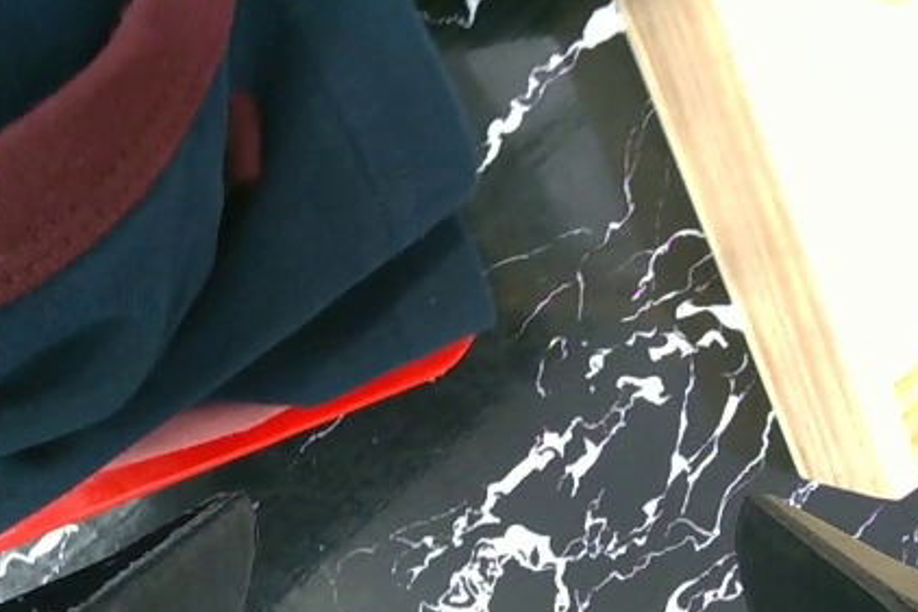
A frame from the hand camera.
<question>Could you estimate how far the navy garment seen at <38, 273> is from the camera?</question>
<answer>0.104 m</answer>
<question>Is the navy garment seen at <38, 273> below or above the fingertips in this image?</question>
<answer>above</answer>
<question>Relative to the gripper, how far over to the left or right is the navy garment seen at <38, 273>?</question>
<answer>0.055 m left</answer>
